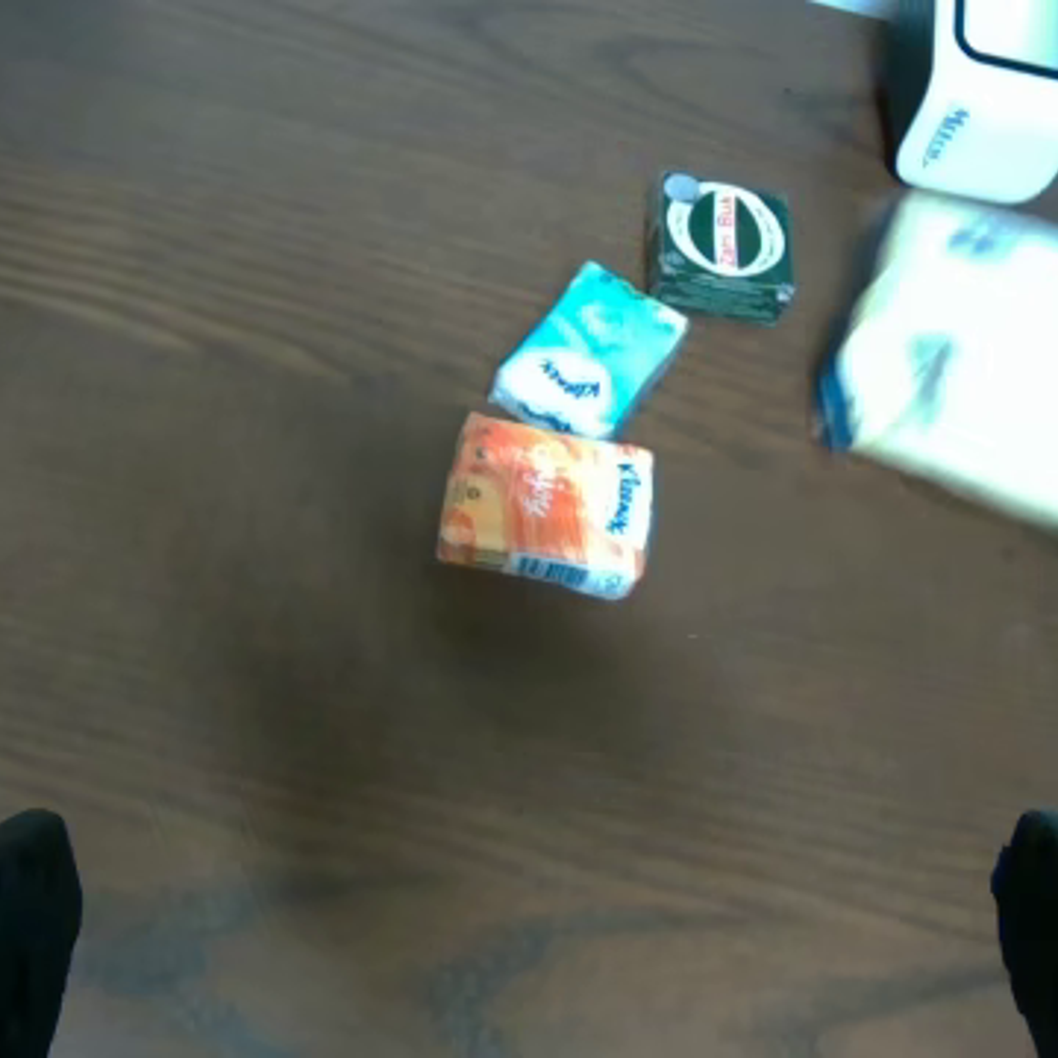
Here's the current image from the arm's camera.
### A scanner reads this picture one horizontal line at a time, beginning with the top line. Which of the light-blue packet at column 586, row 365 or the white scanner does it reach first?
The white scanner

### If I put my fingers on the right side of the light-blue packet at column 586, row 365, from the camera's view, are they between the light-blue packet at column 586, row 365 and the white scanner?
Yes

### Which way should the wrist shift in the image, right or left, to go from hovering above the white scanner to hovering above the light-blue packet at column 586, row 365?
Left

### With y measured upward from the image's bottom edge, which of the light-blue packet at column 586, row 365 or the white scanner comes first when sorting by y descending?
The white scanner

